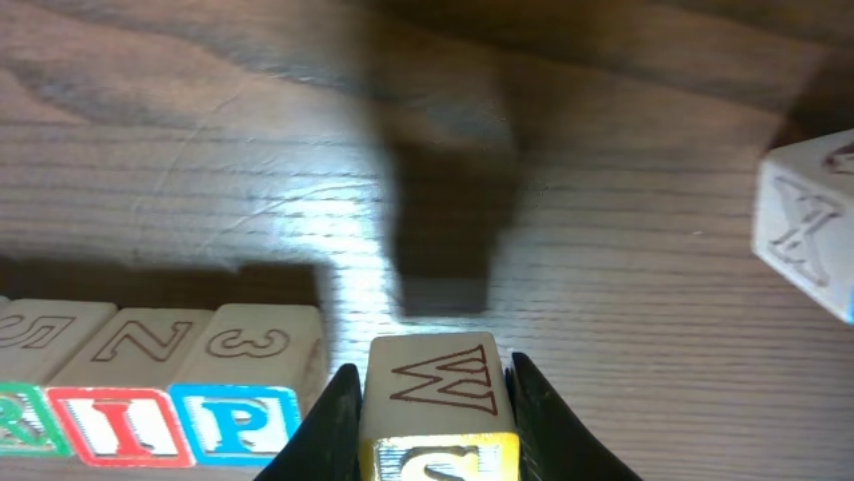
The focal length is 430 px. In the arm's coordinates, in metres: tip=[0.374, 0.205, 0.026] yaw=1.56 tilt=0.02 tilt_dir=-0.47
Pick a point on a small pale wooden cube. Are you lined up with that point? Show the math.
Small pale wooden cube: pixel (805, 198)
Where the gripper would land: (421, 397)
Gap right in the image ≈ 0.083 m
Gap up in the image ≈ 0.040 m
Image right, in the arm's axes = (cos(yaw), sin(yaw)) = (cos(1.56), sin(1.56)) = (0.011, 1.000)
Image up, in the arm's axes = (-sin(yaw), cos(yaw)) = (-1.000, 0.011)
Move = gap right * image right + gap up * image up = 0.083 * (0.011, 1.000) + 0.040 * (-1.000, 0.011) = (-0.039, 0.083) m
Goal = tip + move = (0.374, 0.205) + (-0.039, 0.083) = (0.335, 0.288) m
Distance to move = sqrt((-0.039)^2 + 0.083^2) = 0.092 m
Lined up (within 0.02 m)? 0.092 >= 0.02, so no
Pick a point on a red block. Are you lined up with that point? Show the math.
Red block: pixel (120, 421)
Where the gripper would land: (421, 397)
Gap right in the image ≈ -0.074 m
Gap up in the image ≈ -0.014 m
Image right, in the arm's axes = (cos(yaw), sin(yaw)) = (cos(1.56), sin(1.56)) = (0.011, 1.000)
Image up, in the arm's axes = (-sin(yaw), cos(yaw)) = (-1.000, 0.011)
Move = gap right * image right + gap up * image up = -0.074 * (0.011, 1.000) + (-0.014) * (-1.000, 0.011) = (0.013, -0.074) m
Goal = tip + move = (0.374, 0.205) + (0.013, -0.074) = (0.387, 0.131) m
Distance to move = sqrt(0.013^2 + (-0.074)^2) = 0.075 m
Lined up (within 0.02 m)? 0.075 >= 0.02, so no
